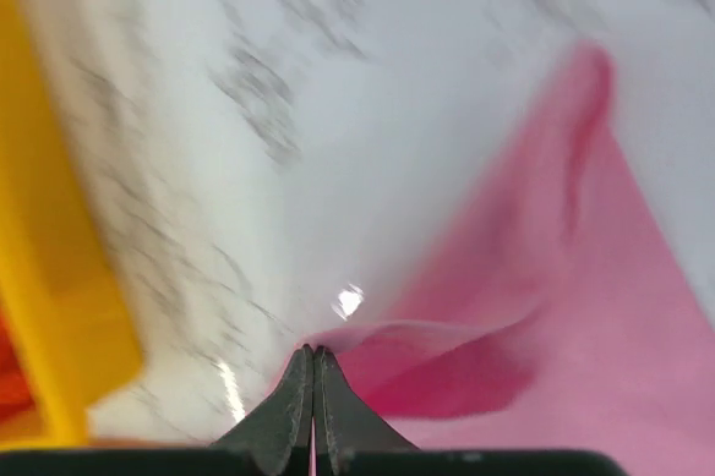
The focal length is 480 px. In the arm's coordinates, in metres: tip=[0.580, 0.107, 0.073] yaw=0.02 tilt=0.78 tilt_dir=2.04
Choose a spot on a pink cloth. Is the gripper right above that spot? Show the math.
Pink cloth: pixel (550, 318)
Going straight down, the gripper lands at: (351, 334)
Offset right in the picture ≈ 0.068 m
Offset up in the picture ≈ 0.011 m
Picture right, in the arm's axes = (cos(yaw), sin(yaw)) = (cos(0.02), sin(0.02)) = (1.000, 0.020)
Picture up, in the arm's axes = (-sin(yaw), cos(yaw)) = (-0.020, 1.000)
Move = offset right · picture right + offset up · picture up = 0.068 · (1.000, 0.020) + 0.011 · (-0.020, 1.000) = (0.068, 0.012) m
Goal = tip + move = (0.580, 0.107) + (0.068, 0.012) = (0.648, 0.119) m
Distance to move = √(0.068² + 0.012²) = 0.069 m
Lined up (within 0.02 m)? 0.069 ≥ 0.02, so no
